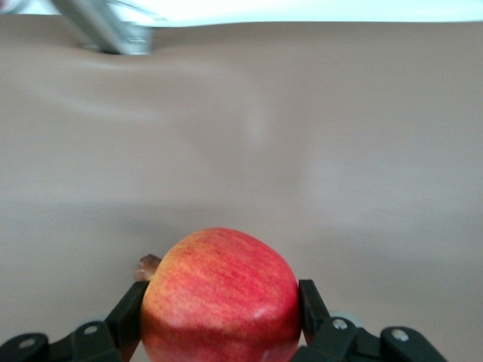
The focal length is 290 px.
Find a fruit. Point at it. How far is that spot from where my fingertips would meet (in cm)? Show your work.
Where the fingertips would meet: at (224, 288), depth ≈ 16.4 cm
Fruit: at (220, 302), depth ≈ 11.2 cm
Forward = object depth − fingertip depth = 11.2 − 16.4 = -5.2 cm
Right of the fingertips ≈ 0.2 cm
Down from the fingertips ≈ -1.4 cm
Straight-line distance = √(forward² + right² + down²) = √((-5.2)² + 0.2² + (-1.4)²) = 5.4 cm
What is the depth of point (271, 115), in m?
0.347
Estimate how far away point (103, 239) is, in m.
0.344
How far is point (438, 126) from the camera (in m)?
0.334
